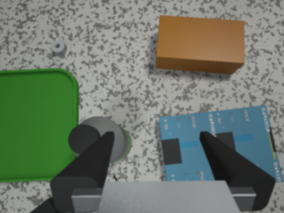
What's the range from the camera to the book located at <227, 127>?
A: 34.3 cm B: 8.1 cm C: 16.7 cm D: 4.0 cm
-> A
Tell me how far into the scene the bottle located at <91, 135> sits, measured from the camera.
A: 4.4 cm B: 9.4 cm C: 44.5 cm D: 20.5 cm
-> D
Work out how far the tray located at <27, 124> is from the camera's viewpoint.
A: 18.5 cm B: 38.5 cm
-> B
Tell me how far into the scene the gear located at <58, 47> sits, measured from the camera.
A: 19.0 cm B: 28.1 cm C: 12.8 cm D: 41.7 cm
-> D
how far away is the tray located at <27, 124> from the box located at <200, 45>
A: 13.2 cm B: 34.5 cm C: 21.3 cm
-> B
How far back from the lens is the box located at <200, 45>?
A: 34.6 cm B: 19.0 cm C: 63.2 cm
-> A
